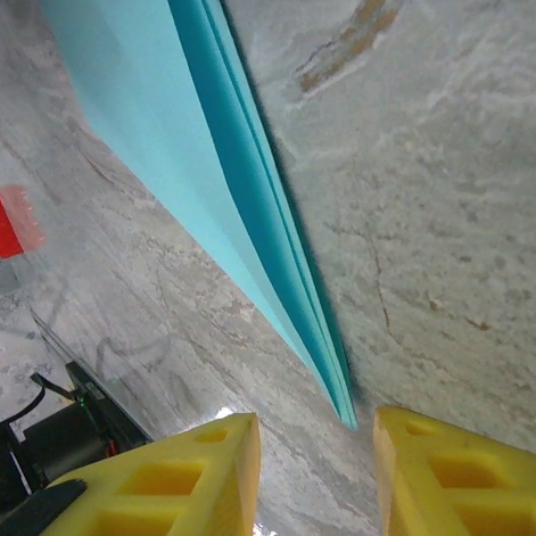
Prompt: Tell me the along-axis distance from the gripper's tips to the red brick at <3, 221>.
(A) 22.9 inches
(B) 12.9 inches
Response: B

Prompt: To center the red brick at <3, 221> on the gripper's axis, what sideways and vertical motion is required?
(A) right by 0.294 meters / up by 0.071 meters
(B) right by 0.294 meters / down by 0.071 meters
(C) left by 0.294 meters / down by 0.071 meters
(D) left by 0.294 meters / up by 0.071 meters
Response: C

